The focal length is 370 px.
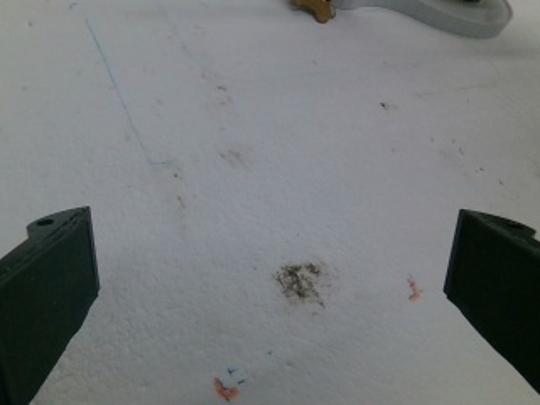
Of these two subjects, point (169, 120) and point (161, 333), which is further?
point (169, 120)

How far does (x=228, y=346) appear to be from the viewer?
13.5 cm

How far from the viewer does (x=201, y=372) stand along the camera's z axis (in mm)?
127

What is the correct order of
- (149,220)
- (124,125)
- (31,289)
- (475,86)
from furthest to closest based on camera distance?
(475,86) → (124,125) → (149,220) → (31,289)

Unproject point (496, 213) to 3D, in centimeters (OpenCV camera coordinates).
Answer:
(13.3, 0.7, 22.9)

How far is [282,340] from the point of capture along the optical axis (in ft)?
0.469

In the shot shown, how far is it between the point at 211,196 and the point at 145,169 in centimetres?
3.4

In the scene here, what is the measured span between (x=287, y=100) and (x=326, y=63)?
62mm

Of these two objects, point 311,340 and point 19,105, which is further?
point 19,105

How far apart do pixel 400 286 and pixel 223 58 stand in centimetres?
17.5

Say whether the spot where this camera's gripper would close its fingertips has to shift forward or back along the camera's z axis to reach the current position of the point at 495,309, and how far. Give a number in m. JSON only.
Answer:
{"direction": "back", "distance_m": 0.028}

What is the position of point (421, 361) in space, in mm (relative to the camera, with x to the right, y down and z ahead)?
(61, 66, 157)

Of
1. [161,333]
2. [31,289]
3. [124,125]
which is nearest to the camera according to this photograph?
[31,289]

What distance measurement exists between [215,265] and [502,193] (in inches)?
7.57

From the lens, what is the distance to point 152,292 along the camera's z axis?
138mm

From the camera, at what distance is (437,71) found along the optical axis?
1.038 feet

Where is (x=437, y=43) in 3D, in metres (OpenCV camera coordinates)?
(0.153, -0.147, 0.352)

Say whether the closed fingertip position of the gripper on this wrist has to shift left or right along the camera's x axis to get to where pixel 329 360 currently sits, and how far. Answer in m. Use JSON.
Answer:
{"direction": "right", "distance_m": 0.024}

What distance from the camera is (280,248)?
0.550 feet

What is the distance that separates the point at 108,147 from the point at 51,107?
0.039m

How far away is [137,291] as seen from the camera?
13.6 centimetres

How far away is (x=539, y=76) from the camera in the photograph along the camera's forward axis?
369 millimetres

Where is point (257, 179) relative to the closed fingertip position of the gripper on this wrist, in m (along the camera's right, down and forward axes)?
(-0.005, -0.019, 0.073)

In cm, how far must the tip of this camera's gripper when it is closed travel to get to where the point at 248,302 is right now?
4.8

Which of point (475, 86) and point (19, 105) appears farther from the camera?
point (475, 86)

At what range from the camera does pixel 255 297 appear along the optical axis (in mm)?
150

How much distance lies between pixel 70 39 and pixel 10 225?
0.130 m
